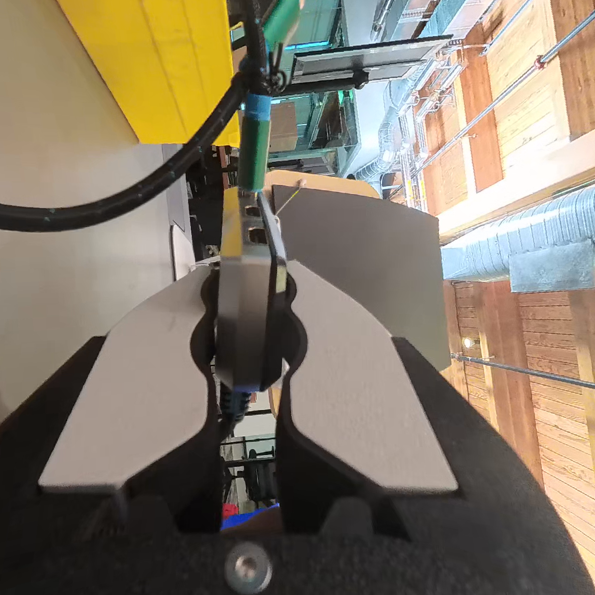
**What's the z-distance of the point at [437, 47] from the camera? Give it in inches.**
Maybe 33.2 inches.

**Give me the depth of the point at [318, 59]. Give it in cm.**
Roughly 82.1 centimetres from the viewpoint.

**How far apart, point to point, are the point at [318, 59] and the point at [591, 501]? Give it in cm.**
The distance is about 443.1 centimetres.

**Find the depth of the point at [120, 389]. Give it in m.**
The camera is 0.075 metres from the point at [120, 389].

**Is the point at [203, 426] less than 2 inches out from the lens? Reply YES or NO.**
NO

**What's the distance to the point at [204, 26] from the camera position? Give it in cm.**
Around 24.8 centimetres.

